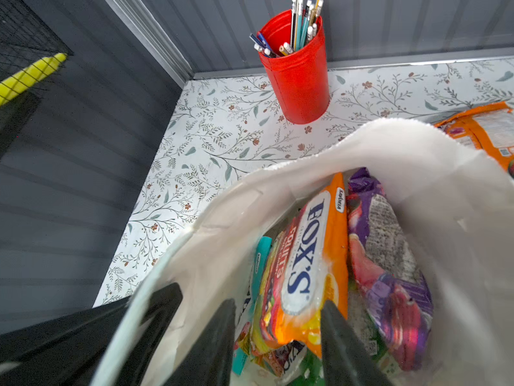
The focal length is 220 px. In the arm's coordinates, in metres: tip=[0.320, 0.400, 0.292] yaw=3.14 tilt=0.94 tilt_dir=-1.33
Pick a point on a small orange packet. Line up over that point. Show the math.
Small orange packet: pixel (304, 274)
Spot straight below the gripper: (298, 306)
Offset right in the picture ≈ 0.004 m
Offset up in the picture ≈ 0.018 m
Picture right, in the arm's axes = (cos(yaw), sin(yaw)) = (cos(3.14), sin(3.14)) = (-1.000, 0.002)
Picture up, in the arm's axes = (-sin(yaw), cos(yaw)) = (-0.002, -1.000)
Move = offset right * picture right + offset up * picture up = 0.004 * (-1.000, 0.002) + 0.018 * (-0.002, -1.000) = (-0.004, -0.018) m
Target = tip + move = (0.320, 0.400) + (-0.004, -0.018) = (0.316, 0.382) m
Distance to move = sqrt((-0.004)^2 + (-0.018)^2) = 0.018 m
Lined up before moving (within 0.02 m)? 0.018 < 0.02, so yes
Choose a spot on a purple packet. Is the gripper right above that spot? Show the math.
Purple packet: pixel (390, 280)
Spot straight below the gripper: (298, 306)
Offset right in the picture ≈ 0.057 m
Offset up in the picture ≈ 0.013 m
Picture right, in the arm's axes = (cos(yaw), sin(yaw)) = (cos(3.14), sin(3.14)) = (-1.000, 0.002)
Picture up, in the arm's axes = (-sin(yaw), cos(yaw)) = (-0.002, -1.000)
Move = offset right * picture right + offset up * picture up = 0.057 * (-1.000, 0.002) + 0.013 * (-0.002, -1.000) = (-0.057, -0.013) m
Target = tip + move = (0.320, 0.400) + (-0.057, -0.013) = (0.263, 0.387) m
Distance to move = sqrt((-0.057)^2 + (-0.013)^2) = 0.058 m
Lined up (within 0.02 m)? 0.058 >= 0.02, so no
